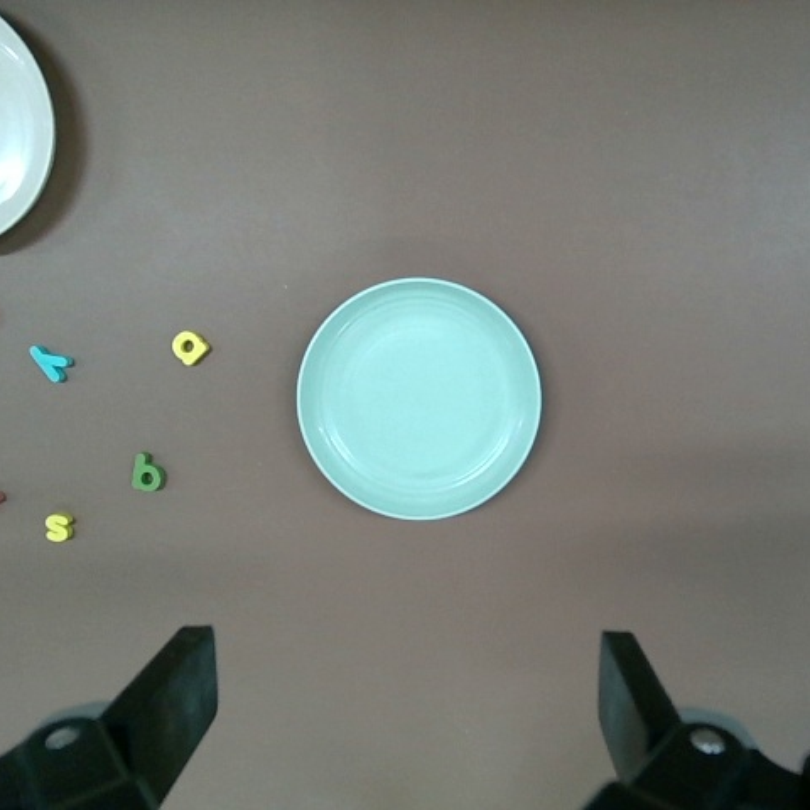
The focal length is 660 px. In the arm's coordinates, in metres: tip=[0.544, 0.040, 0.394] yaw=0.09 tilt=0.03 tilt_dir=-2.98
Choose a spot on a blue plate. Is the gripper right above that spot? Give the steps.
Blue plate: at (421, 392)
Where the gripper would land: (452, 423)
Offset right in the picture ≈ -0.027 m
Offset up in the picture ≈ 0.027 m
Picture right, in the arm's axes = (cos(yaw), sin(yaw)) = (cos(0.09), sin(0.09)) = (0.996, 0.090)
Picture up, in the arm's axes = (-sin(yaw), cos(yaw)) = (-0.090, 0.996)
Move = offset right × picture right + offset up × picture up = -0.027 × (0.996, 0.090) + 0.027 × (-0.090, 0.996) = (-0.029, 0.024) m
New position = tip + move = (0.544, 0.040) + (-0.029, 0.024) = (0.515, 0.064) m
Distance to move = √((-0.029)² + 0.024²) = 0.038 m
Lined up (within 0.02 m)? 0.038 ≥ 0.02, so no
